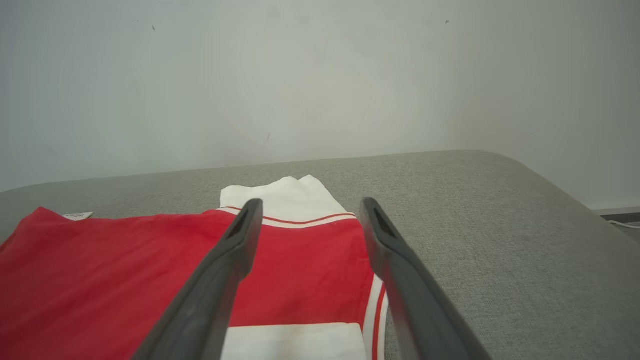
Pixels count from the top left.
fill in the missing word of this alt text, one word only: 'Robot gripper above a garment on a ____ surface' gray
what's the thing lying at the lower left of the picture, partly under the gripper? a red and white garment
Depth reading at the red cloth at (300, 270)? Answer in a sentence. The z-distance from the camera to the red cloth at (300, 270) is 8.3 in.
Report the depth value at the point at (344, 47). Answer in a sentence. The point at (344, 47) has a depth from the camera of 17.3 in.
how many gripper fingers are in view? There are two gripper fingers in view.
